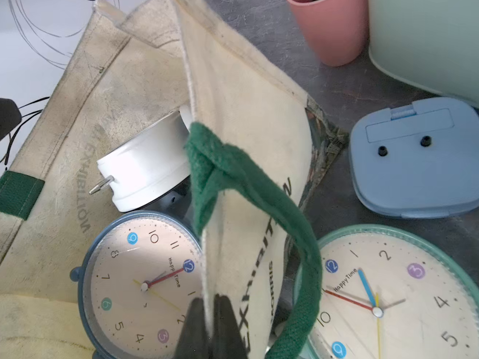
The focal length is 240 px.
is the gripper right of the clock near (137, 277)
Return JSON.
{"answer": true}
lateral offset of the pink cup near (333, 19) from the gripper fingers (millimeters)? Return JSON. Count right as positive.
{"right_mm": 120}
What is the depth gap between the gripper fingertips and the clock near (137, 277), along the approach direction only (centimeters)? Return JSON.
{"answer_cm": 9.2}
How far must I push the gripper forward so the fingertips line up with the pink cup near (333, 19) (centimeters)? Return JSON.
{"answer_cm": 21.3}
